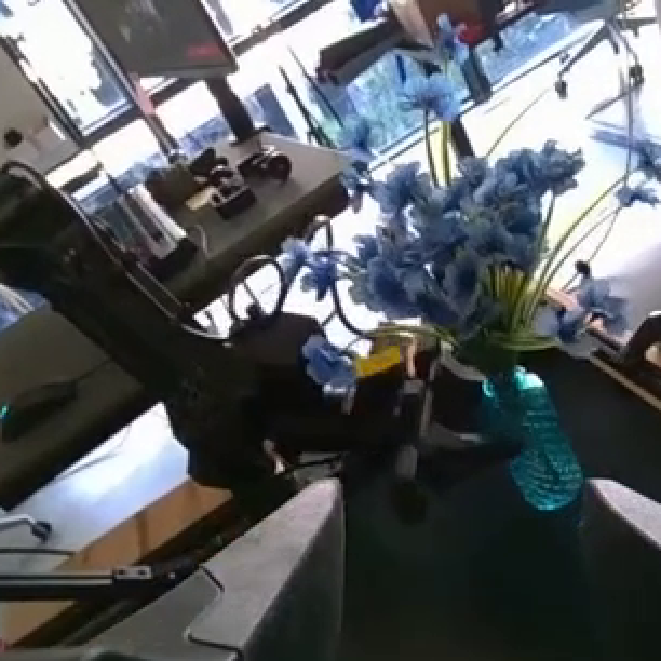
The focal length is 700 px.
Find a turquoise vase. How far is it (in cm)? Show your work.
Position in the image: (521, 413)
Edge pixels: (502, 372), (562, 507)
Size in pixels = √((562 − 502)² + (507 − 372)²) = 148 px
Actual size ≈ 12.2 cm
Depth = focal length × actual size ÷ size in pixels = 700 × 12.2 ÷ 148 = 57.7 cm
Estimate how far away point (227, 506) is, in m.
0.777
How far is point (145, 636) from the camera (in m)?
0.059
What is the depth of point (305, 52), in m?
3.272
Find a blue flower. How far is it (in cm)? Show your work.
Position in the image: (329, 368)
Edge pixels: (302, 347), (353, 383)
Size in pixels = √((353 − 302)² + (383 − 347)²) = 62 px
Actual size ≈ 4.6 cm
Depth = focal length × actual size ÷ size in pixels = 700 × 4.6 ÷ 62 = 51.9 cm
